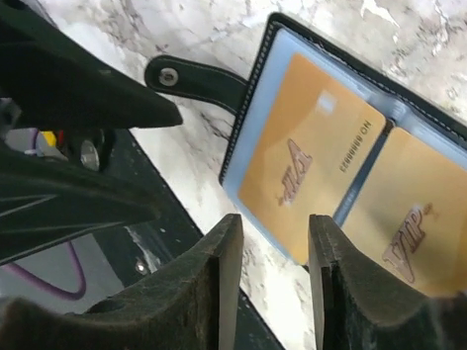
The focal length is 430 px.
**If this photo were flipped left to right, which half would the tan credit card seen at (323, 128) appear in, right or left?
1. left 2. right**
1

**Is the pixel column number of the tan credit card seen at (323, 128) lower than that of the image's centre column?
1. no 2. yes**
1

